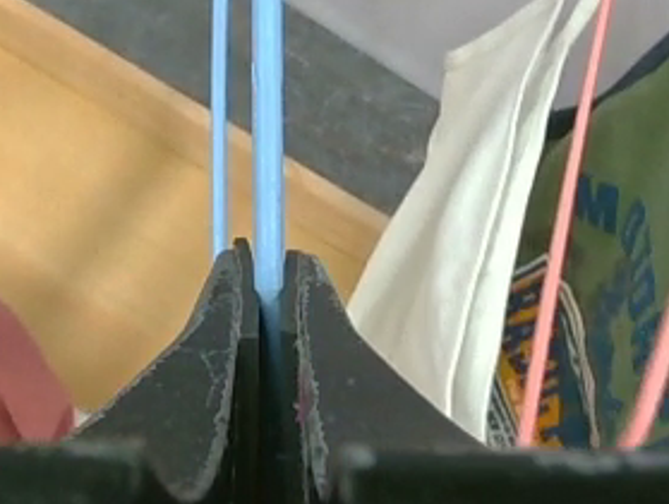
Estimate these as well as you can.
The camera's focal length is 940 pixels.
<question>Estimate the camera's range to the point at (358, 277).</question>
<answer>Around 665 mm.</answer>
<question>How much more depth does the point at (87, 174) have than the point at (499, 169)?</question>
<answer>Around 245 mm.</answer>
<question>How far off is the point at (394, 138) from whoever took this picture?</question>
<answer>Around 732 mm.</answer>
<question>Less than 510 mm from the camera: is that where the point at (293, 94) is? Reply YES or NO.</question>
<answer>NO.</answer>
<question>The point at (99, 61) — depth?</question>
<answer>Around 621 mm.</answer>
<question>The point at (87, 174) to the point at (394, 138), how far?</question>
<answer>Around 240 mm.</answer>
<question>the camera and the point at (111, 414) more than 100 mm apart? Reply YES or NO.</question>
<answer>NO.</answer>
